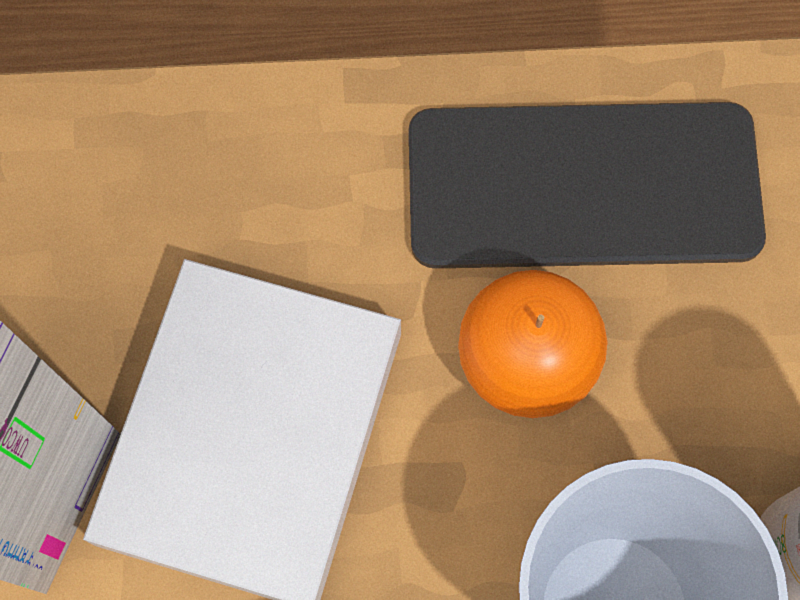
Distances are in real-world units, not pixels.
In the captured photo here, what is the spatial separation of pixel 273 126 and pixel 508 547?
0.708ft

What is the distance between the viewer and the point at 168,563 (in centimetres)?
51.7

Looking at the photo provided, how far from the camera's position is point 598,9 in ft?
4.980

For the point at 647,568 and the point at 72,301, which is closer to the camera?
the point at 647,568

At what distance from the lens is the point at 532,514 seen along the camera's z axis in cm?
54.5

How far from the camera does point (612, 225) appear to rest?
574 millimetres

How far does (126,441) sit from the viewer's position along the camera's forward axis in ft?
1.742

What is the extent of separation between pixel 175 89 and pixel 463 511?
233 millimetres

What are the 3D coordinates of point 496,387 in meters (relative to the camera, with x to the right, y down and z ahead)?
(0.038, 0.035, 0.519)

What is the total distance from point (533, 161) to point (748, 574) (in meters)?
0.208

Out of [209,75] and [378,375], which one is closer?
[378,375]

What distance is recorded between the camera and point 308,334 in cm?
54.4

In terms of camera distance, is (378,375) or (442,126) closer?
(378,375)

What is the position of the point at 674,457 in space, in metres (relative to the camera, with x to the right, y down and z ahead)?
(0.115, 0.066, 0.552)

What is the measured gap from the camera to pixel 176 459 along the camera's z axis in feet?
1.734

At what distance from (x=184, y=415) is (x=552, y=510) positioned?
16.4 centimetres

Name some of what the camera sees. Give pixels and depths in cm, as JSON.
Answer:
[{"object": "box", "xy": [246, 434], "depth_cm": 53.1}]

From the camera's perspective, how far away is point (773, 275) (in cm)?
57.5
